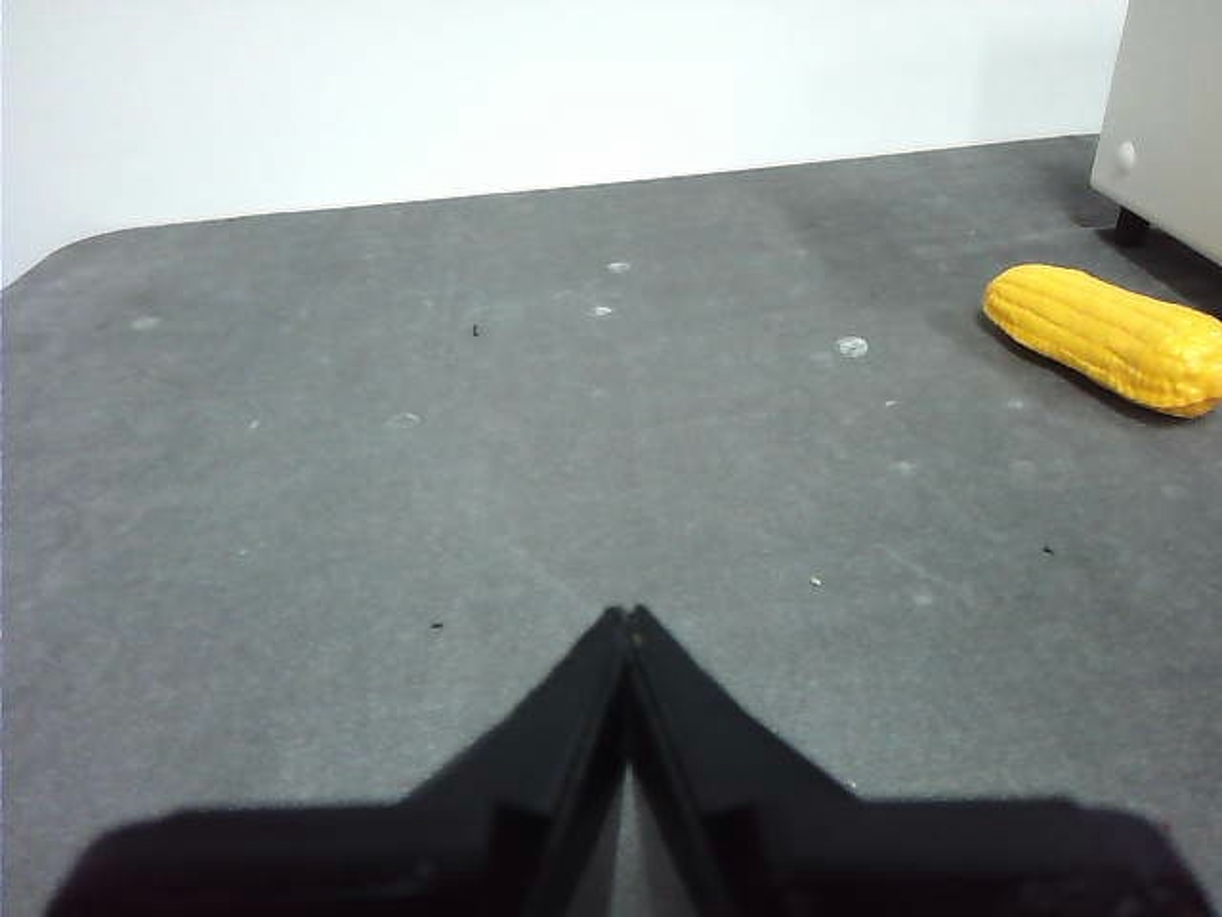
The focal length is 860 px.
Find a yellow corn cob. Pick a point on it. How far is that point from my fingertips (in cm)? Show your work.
Where the fingertips would meet: at (632, 667), depth: about 12.3 cm
Yellow corn cob: at (1106, 339), depth: about 37.8 cm
Ahead = object depth - fingertip depth = 37.8 - 12.3 = 25.5 cm
Right of the fingertips: about 20.7 cm
Down from the fingertips: about -8.2 cm
Total distance = sqrt(ahead^2 + right^2 + down^2) = sqrt(25.5^2 + 20.7^2 + (-8.2)^2) = 33.9 cm
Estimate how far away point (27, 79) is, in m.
0.650
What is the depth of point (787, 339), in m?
0.464
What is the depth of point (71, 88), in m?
0.657
